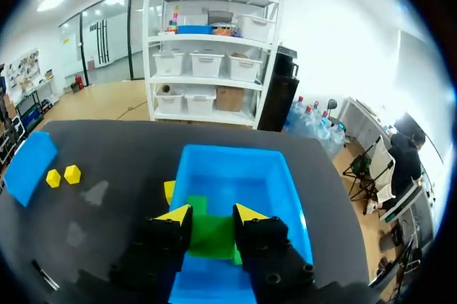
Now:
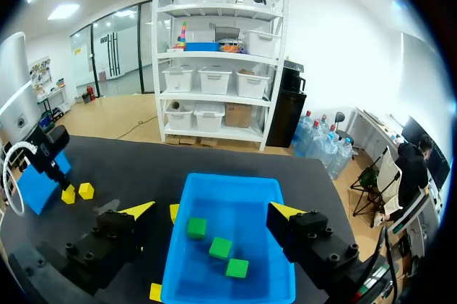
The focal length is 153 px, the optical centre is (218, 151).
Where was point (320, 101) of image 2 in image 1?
[313, 89]
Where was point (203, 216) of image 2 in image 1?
[202, 194]
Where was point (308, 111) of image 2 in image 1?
[300, 97]
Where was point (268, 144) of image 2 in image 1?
[259, 128]
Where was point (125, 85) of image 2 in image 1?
[114, 72]
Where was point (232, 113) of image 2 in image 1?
[223, 96]
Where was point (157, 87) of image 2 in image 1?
[147, 71]
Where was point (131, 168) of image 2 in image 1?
[121, 147]
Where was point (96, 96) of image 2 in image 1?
[85, 85]
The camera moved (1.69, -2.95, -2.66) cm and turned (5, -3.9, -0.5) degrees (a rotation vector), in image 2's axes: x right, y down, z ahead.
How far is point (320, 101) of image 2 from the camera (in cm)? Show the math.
In image 1: (313, 89)
Lens distortion: too large to triangulate
Estimated depth ~ 154.2 cm
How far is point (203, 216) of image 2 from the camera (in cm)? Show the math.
In image 1: (202, 194)
Lens distortion: too large to triangulate
Estimated depth ~ 27.8 cm
